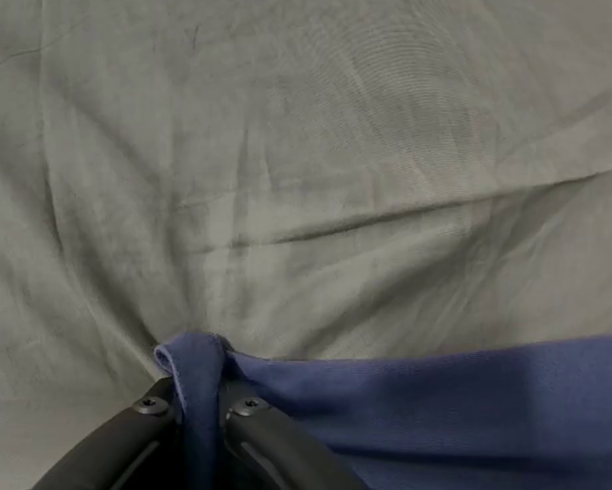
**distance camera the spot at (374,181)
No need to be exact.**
110 mm, roughly.

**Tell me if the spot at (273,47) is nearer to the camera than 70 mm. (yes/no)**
No

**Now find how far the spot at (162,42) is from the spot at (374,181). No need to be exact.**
81 mm or so.

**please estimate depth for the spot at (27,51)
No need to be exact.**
It's 92 mm away.

